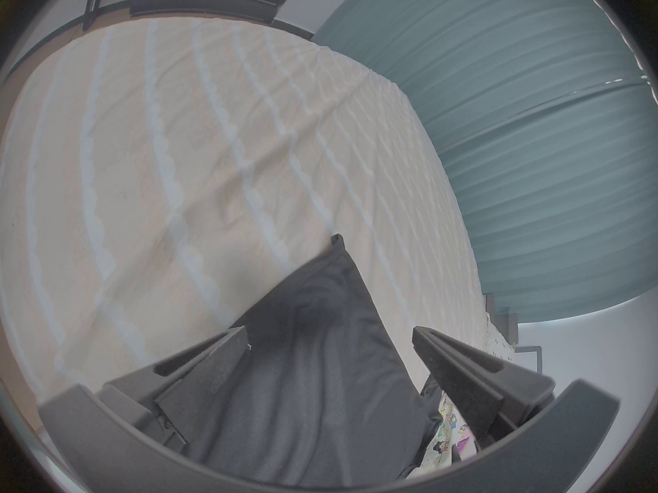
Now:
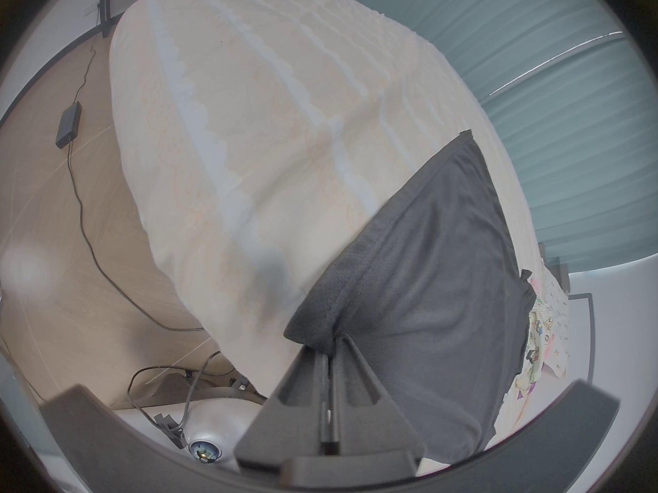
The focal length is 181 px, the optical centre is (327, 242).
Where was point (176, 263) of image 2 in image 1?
moved
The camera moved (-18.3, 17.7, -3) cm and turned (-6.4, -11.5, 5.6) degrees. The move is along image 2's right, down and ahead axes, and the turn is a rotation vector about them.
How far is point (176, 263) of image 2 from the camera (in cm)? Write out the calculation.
Match in image 1: it moved, so can't triangulate
Estimated depth ~ 7.4 cm
